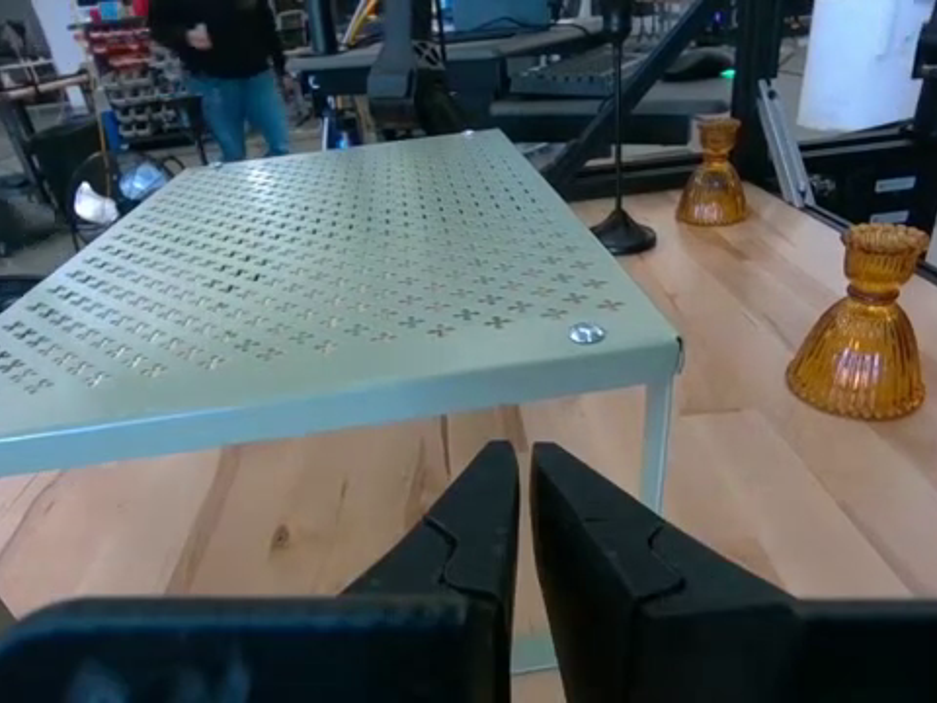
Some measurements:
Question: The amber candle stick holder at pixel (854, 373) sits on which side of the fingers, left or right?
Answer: From what I can see, right.

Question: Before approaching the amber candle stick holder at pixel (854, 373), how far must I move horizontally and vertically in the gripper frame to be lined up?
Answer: Move 20 cm right and 7 cm down.

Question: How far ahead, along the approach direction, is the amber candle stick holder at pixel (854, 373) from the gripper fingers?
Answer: Around 22 cm to go.

